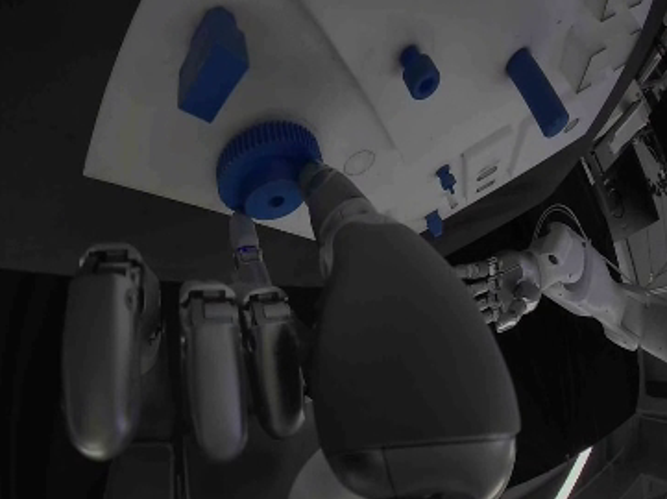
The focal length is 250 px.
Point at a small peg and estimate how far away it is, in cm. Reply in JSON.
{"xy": [418, 71], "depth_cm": 7.6}
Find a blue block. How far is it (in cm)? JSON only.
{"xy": [211, 65], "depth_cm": 5.6}
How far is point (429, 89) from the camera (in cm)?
8.1
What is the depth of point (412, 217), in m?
0.293
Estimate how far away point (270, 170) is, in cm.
11.8
